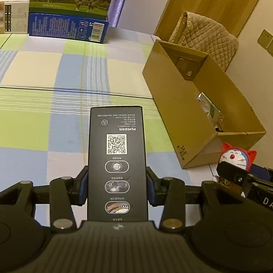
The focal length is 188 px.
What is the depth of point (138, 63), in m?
0.622
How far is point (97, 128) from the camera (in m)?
0.144
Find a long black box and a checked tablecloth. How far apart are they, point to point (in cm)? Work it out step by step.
Long black box: at (117, 157), depth ~ 13.4 cm
Checked tablecloth: at (23, 121), depth ~ 36.1 cm
Offset in the image plane ~ 20.2 cm
Depth offset = 36.1 - 13.4 = 22.7 cm
Total distance = sqrt(offset in the image plane**2 + depth offset**2) = sqrt(20.2**2 + 22.7**2) = 30.4 cm
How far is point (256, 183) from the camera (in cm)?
14.1
